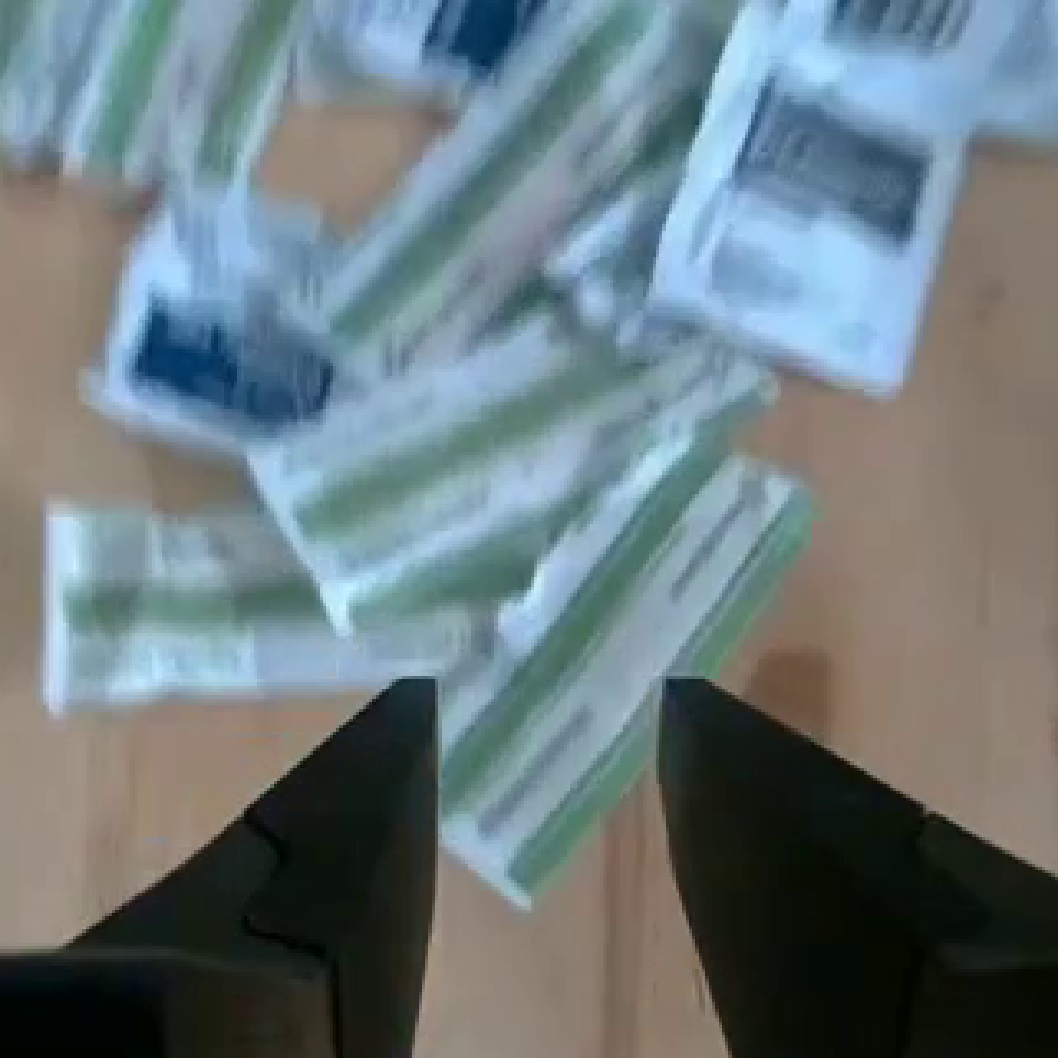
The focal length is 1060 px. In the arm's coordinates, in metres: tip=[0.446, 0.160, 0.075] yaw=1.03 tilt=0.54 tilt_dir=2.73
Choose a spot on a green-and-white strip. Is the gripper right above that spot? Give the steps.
Green-and-white strip: pixel (624, 647)
Where the gripper would land: (553, 722)
Offset right in the picture ≈ 0.013 m
Offset up in the picture ≈ 0.014 m
Picture right, in the arm's axes = (cos(yaw), sin(yaw)) = (cos(1.03), sin(1.03)) = (0.515, 0.857)
Picture up, in the arm's axes = (-sin(yaw), cos(yaw)) = (-0.857, 0.515)
Move = offset right * picture right + offset up * picture up = 0.013 * (0.515, 0.857) + 0.014 * (-0.857, 0.515) = (-0.005, 0.018) m
New position = tip + move = (0.446, 0.160) + (-0.005, 0.018) = (0.441, 0.178) m
Distance to move = sqrt((-0.005)^2 + 0.018^2) = 0.019 m
Lined up (within 0.02 m)? 0.019 < 0.02, so yes
